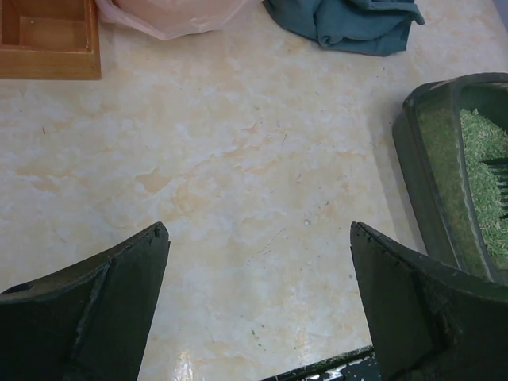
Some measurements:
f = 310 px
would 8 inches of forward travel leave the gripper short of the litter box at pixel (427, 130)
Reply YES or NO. YES
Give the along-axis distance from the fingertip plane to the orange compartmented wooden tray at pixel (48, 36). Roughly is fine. Around 0.31 metres to go.
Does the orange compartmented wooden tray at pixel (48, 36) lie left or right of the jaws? Easy: left.
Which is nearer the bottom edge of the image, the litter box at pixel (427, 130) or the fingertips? The fingertips are closer to the bottom edge than the litter box at pixel (427, 130).
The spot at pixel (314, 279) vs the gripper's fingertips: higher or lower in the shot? The spot at pixel (314, 279) is lower in the shot.
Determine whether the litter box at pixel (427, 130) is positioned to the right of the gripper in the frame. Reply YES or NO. YES
